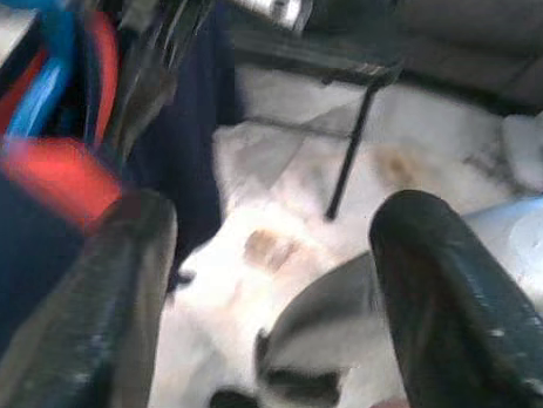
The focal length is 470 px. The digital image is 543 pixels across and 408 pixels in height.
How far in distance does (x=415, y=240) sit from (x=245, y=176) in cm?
95.1

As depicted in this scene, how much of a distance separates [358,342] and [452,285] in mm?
302

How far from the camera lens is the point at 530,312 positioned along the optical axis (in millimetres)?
66

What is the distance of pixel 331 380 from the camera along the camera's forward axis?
43.2 cm

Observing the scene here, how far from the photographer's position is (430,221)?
8.4 cm

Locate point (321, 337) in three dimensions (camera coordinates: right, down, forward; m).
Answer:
(0.039, 0.105, 0.379)

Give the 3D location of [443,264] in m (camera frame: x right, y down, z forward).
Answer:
(0.026, 0.009, 0.074)

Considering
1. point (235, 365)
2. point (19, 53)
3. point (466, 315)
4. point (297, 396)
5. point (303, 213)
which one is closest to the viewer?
point (466, 315)

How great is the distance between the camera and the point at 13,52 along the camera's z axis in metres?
0.178

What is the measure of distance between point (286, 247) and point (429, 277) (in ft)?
2.930

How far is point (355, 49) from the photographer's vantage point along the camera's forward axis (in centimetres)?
83.5

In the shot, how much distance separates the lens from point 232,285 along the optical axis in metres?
0.896

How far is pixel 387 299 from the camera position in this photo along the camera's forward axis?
0.092 metres

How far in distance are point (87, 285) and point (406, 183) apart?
3.728 ft

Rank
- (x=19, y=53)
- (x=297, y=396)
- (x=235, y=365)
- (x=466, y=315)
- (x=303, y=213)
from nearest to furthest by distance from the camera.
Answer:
(x=466, y=315) → (x=19, y=53) → (x=297, y=396) → (x=235, y=365) → (x=303, y=213)

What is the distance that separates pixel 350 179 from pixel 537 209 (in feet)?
2.716

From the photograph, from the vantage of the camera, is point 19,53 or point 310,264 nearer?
point 19,53

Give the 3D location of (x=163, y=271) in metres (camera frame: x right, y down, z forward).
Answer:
(-0.020, 0.012, 0.084)

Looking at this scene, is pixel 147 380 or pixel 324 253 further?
pixel 324 253

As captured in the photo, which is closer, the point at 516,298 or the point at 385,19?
the point at 516,298

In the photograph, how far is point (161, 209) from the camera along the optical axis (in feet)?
0.301

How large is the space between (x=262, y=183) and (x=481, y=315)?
0.968 meters

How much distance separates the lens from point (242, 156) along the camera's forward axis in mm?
1053
